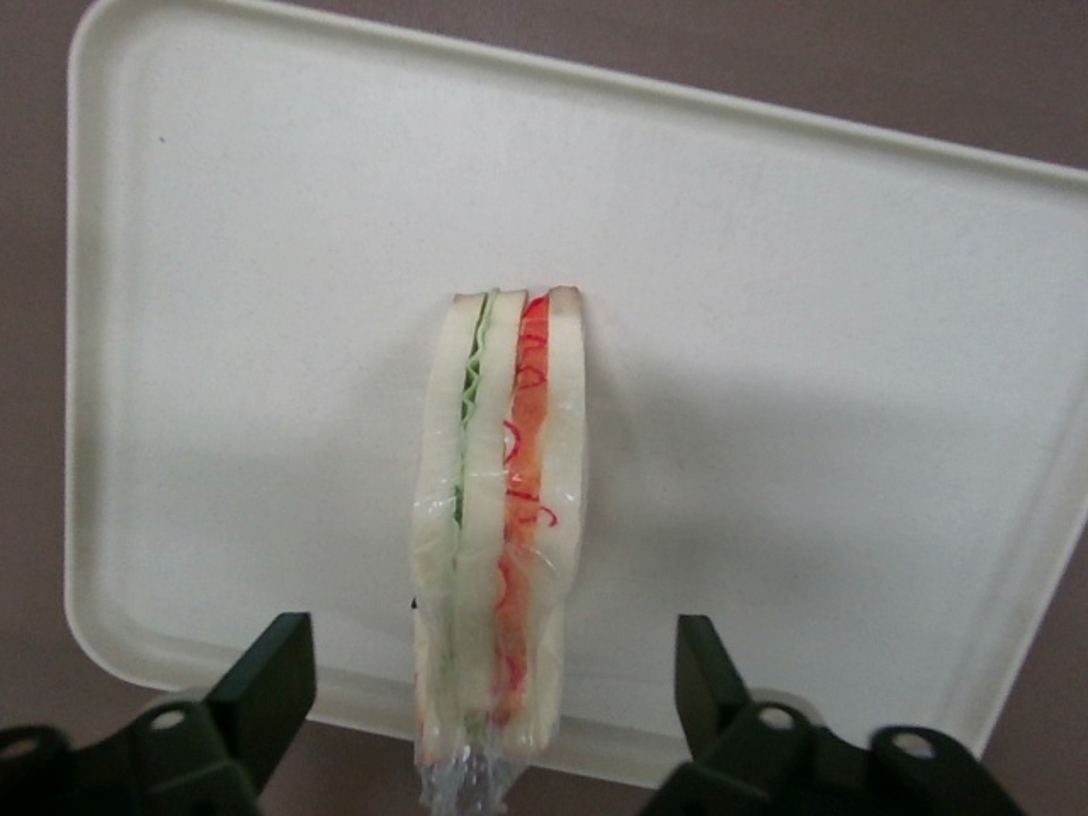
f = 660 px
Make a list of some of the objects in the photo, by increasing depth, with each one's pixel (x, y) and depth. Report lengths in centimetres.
1. wrapped sandwich: [498, 502]; 17.3 cm
2. white tray: [838, 410]; 24.0 cm

